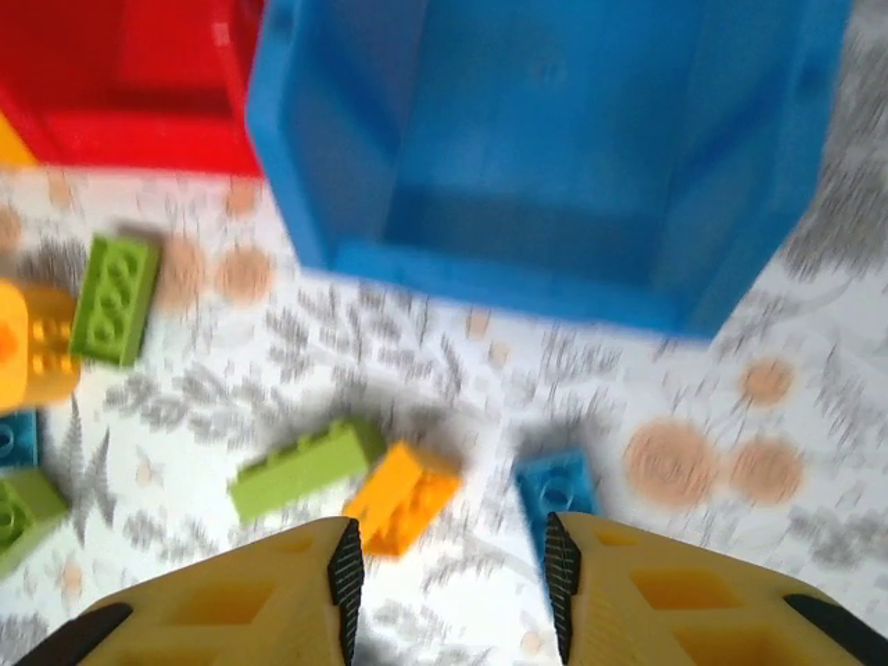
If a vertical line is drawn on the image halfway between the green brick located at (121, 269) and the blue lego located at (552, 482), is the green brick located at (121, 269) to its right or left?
left
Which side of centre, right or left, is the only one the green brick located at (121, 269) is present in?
left
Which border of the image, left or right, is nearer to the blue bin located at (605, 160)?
right
